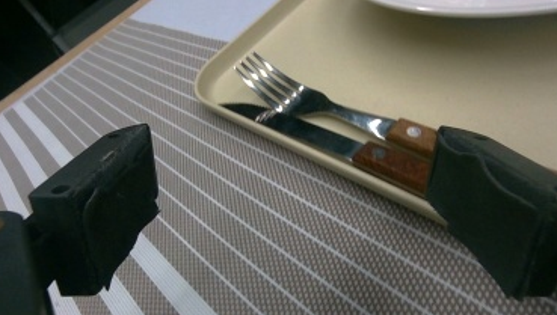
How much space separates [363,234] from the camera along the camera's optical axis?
139 mm

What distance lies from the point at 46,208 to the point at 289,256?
9.9 cm

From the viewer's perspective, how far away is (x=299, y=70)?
0.220 m

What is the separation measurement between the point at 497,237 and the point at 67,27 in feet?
5.840

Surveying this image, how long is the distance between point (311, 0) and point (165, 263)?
232 millimetres

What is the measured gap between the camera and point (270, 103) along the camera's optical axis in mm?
202

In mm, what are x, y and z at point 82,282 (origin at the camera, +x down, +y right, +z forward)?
(27, -42, 69)

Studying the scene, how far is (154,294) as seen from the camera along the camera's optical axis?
14.6cm

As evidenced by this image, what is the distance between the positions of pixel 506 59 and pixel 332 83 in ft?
0.297

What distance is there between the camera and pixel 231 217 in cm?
16.3

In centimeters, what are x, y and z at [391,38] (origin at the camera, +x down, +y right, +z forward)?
(-7.7, 7.3, 21.2)

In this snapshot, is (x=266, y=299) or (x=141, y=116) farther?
(x=141, y=116)

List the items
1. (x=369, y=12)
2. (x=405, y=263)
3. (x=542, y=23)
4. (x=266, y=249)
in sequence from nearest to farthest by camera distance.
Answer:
(x=405, y=263) → (x=266, y=249) → (x=542, y=23) → (x=369, y=12)

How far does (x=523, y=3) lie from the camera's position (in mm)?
157

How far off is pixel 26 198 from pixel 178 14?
23.6 centimetres

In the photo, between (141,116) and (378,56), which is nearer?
(378,56)

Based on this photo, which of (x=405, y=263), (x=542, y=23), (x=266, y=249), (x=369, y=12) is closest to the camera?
(x=405, y=263)

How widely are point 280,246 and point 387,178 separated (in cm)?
5.5

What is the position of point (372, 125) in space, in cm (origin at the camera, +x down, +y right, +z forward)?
(-1.6, 4.7, 16.5)

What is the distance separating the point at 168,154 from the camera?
8.24 inches

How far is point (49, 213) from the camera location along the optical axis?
64mm

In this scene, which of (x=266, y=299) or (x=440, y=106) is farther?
(x=440, y=106)

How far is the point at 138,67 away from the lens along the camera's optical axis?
0.999 feet
